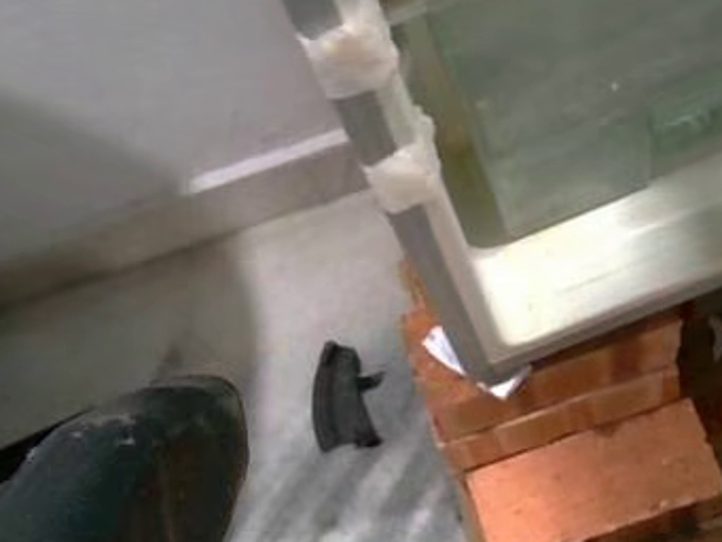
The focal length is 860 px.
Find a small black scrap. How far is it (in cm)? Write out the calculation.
Location: (341, 420)
Edges: (347, 348), (347, 443)
Apparent size = 443 − 348 = 95 px
True size ≈ 10.6 cm
Distance = focal length × true size / apparent size = 860 × 10.6 / 95 = 96.0 cm
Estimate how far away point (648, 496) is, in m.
0.717
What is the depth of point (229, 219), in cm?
102.6
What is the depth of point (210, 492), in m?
0.089
